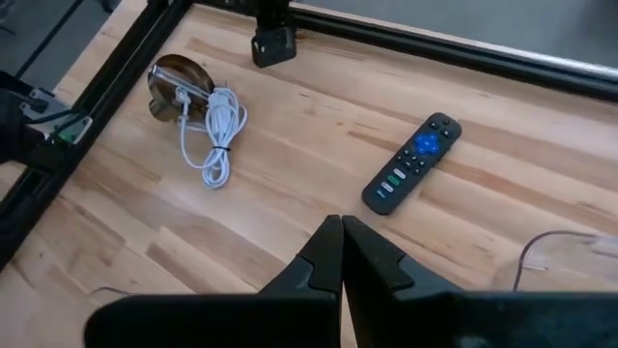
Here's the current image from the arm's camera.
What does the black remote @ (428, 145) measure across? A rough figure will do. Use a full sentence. The estimated width of the black remote @ (428, 145) is 4 centimeters.
